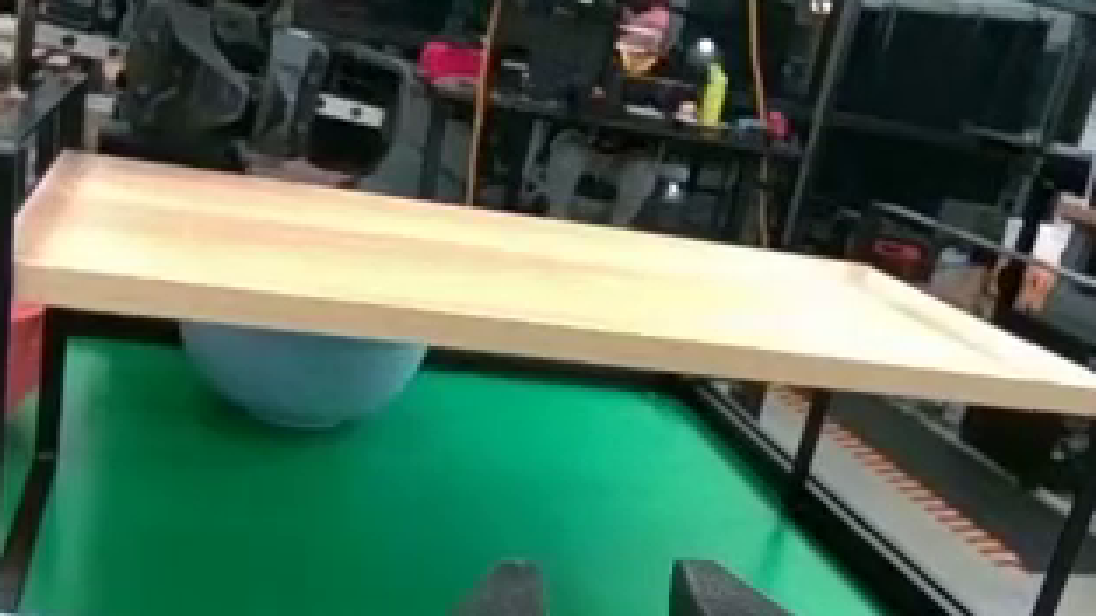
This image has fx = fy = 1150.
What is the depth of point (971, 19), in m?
4.898
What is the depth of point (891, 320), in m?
0.475
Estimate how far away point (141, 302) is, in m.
0.328
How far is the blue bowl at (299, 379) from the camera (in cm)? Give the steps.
True size ≈ 10.7 cm
Edges: (200, 371), (399, 390)
Size in pixels = √((399 − 200)² + (390 − 371)²) = 200 px
Depth = focal length × true size ÷ size in pixels = 1150 × 10.7 ÷ 200 = 61.5 cm
